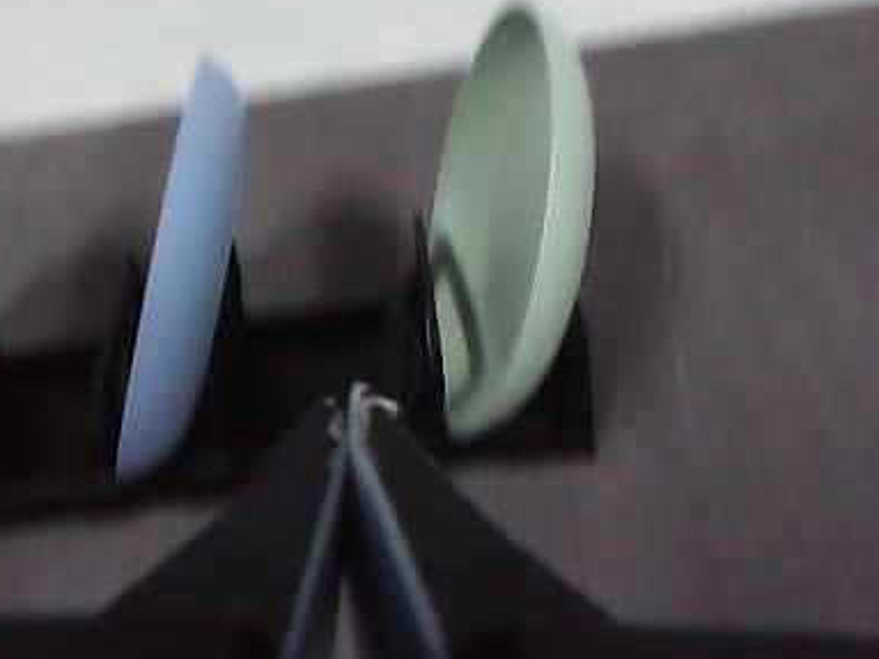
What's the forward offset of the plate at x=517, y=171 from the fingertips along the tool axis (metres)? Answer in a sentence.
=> The approach-axis offset between the TCP and the plate at x=517, y=171 is 0.348 metres.
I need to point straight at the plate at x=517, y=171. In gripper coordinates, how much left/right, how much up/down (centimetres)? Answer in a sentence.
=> To line the gripper up with the plate at x=517, y=171 in its own frame, it should move 7.5 centimetres to the right and 8.1 centimetres down.
